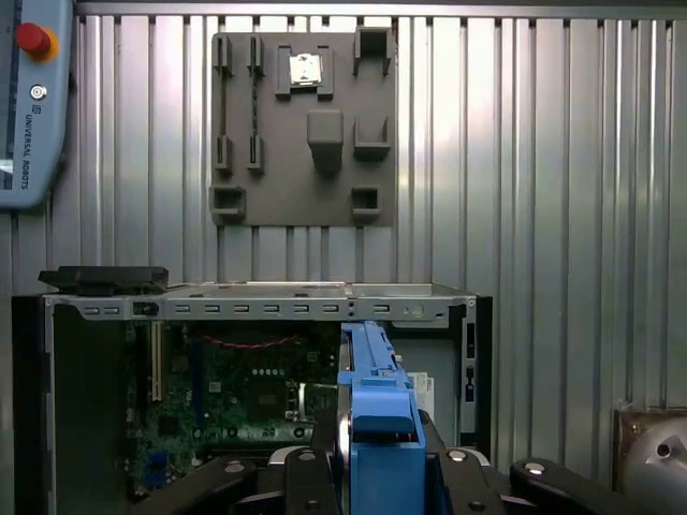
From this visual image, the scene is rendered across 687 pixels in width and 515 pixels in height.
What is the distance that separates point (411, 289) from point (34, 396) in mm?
344

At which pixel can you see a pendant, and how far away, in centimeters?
(43, 107), 44.2 centimeters

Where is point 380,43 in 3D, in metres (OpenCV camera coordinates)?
(0.040, -0.238, 0.457)

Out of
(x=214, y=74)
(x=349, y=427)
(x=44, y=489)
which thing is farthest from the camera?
(x=214, y=74)

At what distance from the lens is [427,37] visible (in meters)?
0.481

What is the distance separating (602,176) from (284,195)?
36.3 cm

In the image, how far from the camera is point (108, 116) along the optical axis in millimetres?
477

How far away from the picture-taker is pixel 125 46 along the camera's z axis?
1.562 feet

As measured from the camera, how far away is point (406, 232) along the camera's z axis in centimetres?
48.2

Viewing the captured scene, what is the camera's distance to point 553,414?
484 mm

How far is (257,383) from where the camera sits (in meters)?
0.470

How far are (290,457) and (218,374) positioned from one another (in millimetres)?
390

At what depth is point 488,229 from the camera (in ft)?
1.578

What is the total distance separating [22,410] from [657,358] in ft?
2.058

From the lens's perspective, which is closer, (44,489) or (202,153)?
(44,489)

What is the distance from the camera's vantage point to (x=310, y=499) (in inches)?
3.57

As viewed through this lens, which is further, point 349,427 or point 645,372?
point 645,372

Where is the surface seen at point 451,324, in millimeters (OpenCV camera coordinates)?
(82, 47, 323)
